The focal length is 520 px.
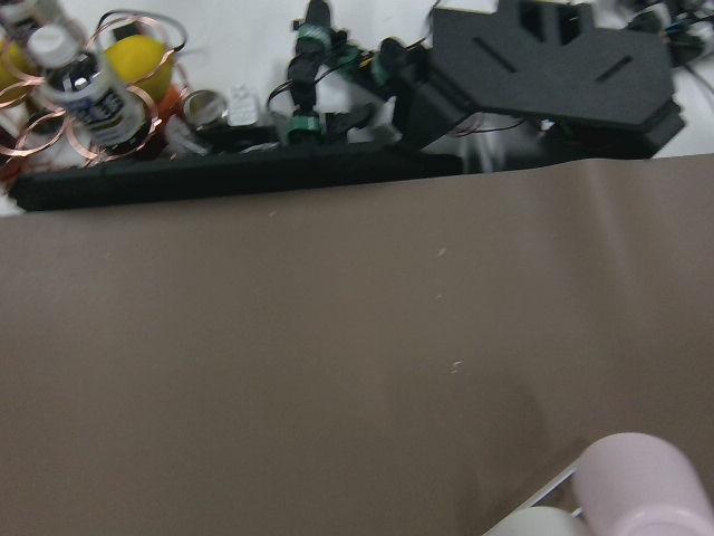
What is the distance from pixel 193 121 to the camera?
1.617ft

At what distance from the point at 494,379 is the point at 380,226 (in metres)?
0.164

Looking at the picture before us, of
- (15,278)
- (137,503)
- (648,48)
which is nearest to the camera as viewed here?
(137,503)

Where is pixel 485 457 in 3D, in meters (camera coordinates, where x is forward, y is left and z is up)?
(0.418, -0.103, -0.150)

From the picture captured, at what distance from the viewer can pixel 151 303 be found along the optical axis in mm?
448

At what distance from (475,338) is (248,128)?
28.0 cm

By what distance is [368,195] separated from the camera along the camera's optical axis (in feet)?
1.555

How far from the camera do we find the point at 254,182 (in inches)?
18.50

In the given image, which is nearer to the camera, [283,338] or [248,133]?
[283,338]

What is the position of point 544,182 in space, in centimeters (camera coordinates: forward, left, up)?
(47.8, -17.2, 8.1)

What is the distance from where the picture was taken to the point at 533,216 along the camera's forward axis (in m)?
0.470

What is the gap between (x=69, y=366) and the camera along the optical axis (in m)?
0.434

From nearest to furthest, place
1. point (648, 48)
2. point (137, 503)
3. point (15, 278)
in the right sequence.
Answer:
point (137, 503), point (15, 278), point (648, 48)

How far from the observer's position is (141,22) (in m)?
0.552

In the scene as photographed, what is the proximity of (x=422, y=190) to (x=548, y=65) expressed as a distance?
15.9cm

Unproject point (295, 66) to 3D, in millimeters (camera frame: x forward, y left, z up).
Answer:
(492, 59, 194)

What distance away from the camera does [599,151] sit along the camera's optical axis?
0.504 m

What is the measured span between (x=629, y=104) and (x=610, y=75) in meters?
0.033

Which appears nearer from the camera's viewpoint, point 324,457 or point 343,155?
point 324,457

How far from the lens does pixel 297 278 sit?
455mm

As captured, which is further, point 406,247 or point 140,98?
point 140,98

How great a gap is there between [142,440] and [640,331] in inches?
16.81

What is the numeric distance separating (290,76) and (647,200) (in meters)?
0.350
